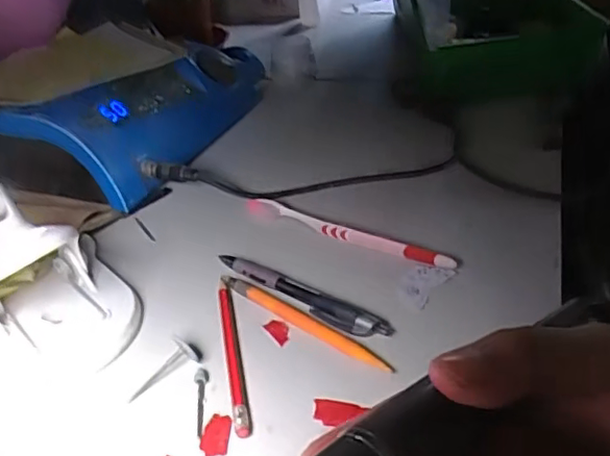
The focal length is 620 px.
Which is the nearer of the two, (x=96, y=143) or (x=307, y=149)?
(x=96, y=143)

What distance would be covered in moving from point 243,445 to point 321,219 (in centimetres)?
19.5

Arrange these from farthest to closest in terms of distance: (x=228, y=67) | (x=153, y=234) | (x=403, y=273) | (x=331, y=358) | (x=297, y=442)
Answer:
(x=228, y=67) → (x=153, y=234) → (x=403, y=273) → (x=331, y=358) → (x=297, y=442)

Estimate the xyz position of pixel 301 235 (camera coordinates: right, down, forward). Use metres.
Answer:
(-0.002, 0.006, 0.468)

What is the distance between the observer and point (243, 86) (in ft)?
2.194

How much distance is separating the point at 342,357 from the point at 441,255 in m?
0.103

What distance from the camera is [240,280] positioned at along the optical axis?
0.426 meters

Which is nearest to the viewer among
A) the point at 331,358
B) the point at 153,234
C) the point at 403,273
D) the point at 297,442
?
the point at 297,442

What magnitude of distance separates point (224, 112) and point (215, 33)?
311mm

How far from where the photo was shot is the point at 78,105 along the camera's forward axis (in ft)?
1.705

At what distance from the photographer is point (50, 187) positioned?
0.568 meters

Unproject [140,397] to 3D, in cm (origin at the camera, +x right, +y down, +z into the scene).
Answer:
(-9.3, 9.7, 36.3)

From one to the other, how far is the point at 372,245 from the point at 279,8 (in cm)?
65.7

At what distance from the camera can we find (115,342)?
15.53 inches

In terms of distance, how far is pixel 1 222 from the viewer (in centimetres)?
38.5

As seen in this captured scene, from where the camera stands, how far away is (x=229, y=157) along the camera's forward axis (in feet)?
2.023

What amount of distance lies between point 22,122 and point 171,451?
0.313 metres

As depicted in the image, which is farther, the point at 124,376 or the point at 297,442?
the point at 124,376

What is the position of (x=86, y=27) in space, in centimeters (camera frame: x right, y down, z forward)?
(-23.4, -21.5, 69.2)

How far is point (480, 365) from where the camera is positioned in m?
0.168

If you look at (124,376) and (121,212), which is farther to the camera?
(121,212)

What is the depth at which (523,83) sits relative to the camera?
653 mm

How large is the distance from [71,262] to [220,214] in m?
0.120
